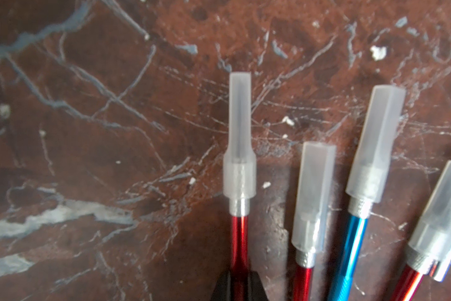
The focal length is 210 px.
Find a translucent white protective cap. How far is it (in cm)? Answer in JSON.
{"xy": [369, 173], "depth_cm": 8.0}
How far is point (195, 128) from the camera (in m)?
0.08
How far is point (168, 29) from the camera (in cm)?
7.3
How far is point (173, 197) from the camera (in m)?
0.09
